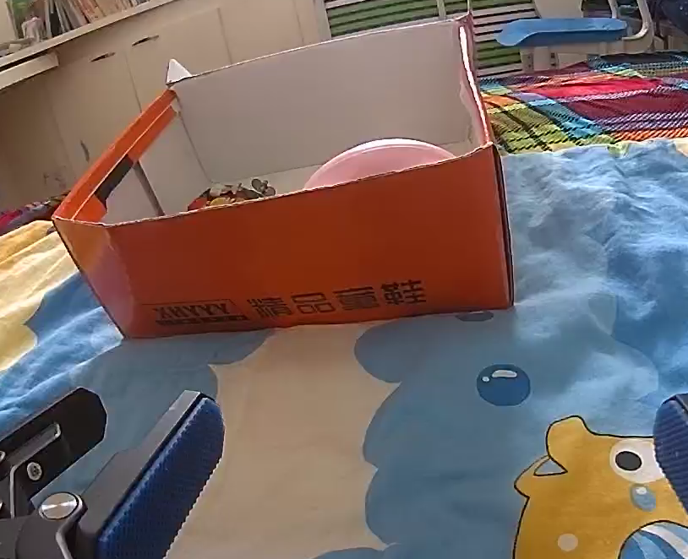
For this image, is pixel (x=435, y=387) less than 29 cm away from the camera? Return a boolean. true
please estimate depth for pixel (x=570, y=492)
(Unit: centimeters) about 14.1 cm
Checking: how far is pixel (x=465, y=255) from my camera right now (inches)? about 8.1 in
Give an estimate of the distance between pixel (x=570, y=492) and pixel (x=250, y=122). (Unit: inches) about 12.6 in
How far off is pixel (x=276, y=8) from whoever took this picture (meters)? about 1.630 m
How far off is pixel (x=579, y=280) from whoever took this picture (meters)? about 0.222 m
